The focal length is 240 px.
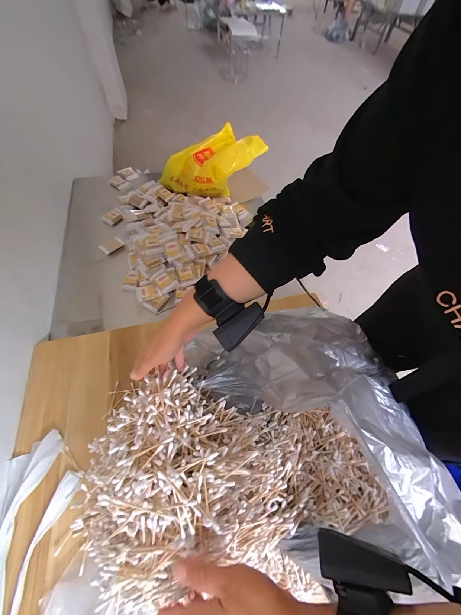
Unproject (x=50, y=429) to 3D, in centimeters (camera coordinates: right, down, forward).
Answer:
(-39.0, 26.4, 52.4)

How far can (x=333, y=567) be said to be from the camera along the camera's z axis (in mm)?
212

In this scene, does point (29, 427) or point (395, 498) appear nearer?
point (395, 498)

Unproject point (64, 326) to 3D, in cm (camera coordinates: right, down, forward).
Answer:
(-48.5, 5.6, 70.7)

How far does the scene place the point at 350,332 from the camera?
49.3 cm

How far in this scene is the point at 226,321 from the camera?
0.312 metres

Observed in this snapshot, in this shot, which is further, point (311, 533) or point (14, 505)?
point (14, 505)

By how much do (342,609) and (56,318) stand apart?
0.821 metres

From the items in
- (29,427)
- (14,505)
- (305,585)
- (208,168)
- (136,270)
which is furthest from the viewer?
(208,168)

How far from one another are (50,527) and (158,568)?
1.036 feet

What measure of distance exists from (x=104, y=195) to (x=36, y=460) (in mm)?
979

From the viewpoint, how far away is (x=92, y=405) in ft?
1.800

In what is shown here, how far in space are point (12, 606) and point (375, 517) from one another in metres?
0.590

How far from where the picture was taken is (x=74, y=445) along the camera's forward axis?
0.504 meters

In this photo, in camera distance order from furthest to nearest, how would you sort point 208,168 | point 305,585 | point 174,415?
point 208,168 > point 305,585 > point 174,415

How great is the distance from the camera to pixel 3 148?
829mm

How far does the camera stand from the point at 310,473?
1.420 ft

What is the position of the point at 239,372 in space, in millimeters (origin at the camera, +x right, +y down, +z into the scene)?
(16, 116, 430)

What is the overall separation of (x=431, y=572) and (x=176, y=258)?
2.533ft

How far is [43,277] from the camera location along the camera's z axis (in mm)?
661

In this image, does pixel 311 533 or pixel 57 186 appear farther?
pixel 57 186

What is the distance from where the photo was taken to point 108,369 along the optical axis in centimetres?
58.8

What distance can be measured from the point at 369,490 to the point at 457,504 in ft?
0.371
